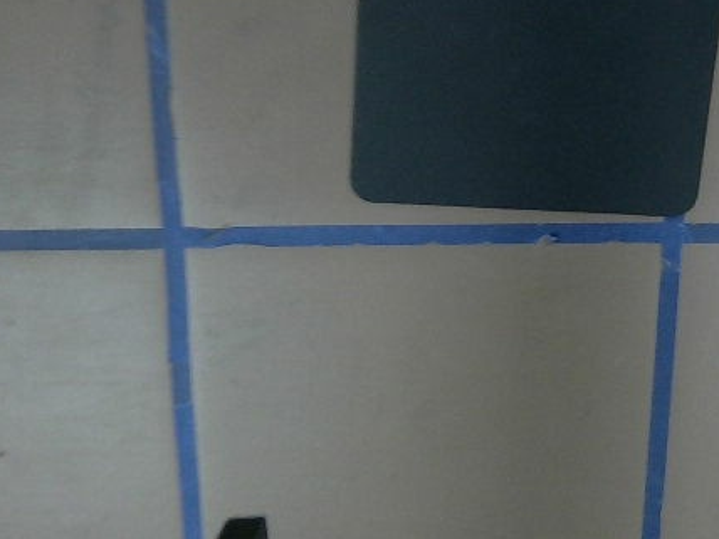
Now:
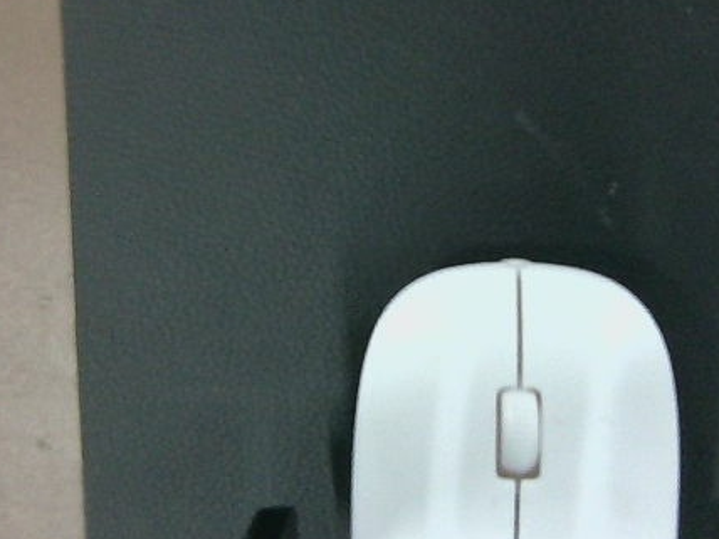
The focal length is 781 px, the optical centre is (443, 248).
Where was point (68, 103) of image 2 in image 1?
out of view
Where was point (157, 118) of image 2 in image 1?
out of view
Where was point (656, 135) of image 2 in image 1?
out of view
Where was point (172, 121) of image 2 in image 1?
out of view
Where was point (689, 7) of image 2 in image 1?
out of view
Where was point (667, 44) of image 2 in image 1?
out of view
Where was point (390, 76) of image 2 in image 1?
out of view
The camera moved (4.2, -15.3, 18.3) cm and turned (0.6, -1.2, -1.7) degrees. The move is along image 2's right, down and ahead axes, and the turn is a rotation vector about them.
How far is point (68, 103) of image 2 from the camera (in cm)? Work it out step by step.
Match in image 1: out of view, so can't triangulate
Depth ≈ 15.0 cm
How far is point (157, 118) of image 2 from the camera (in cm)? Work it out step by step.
Match in image 1: out of view, so can't triangulate
Depth ≈ 15.0 cm
